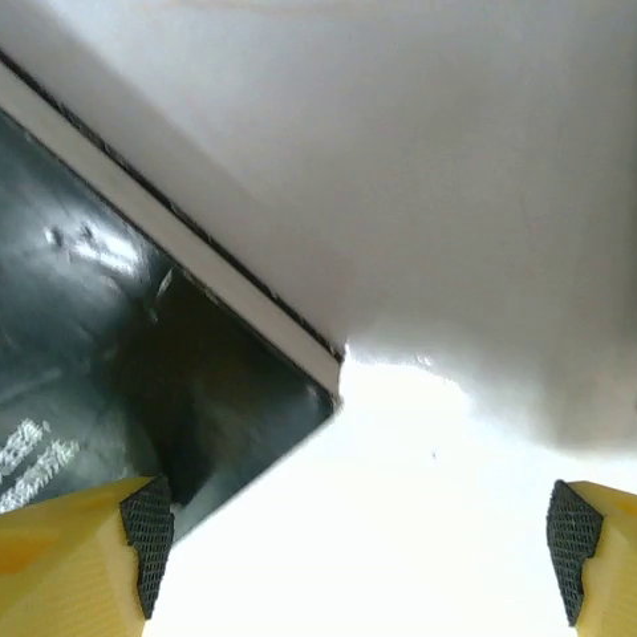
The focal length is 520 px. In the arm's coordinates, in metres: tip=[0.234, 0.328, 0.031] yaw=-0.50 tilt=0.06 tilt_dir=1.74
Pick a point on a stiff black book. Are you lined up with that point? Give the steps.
Stiff black book: at (92, 365)
Where the gripper would land: (362, 466)
Offset right in the picture ≈ -0.047 m
Offset up in the picture ≈ 0.025 m
Picture right, in the arm's axes = (cos(yaw), sin(yaw)) = (cos(-0.50), sin(-0.50)) = (0.878, -0.479)
Picture up, in the arm's axes = (-sin(yaw), cos(yaw)) = (0.479, 0.878)
Move = offset right * picture right + offset up * picture up = -0.047 * (0.878, -0.479) + 0.025 * (0.479, 0.878) = (-0.029, 0.044) m
Target = tip + move = (0.234, 0.328) + (-0.029, 0.044) = (0.205, 0.372) m
Length of the move = sqrt((-0.029)^2 + 0.044^2) = 0.053 m
Lined up (within 0.02 m)? 0.053 >= 0.02, so no
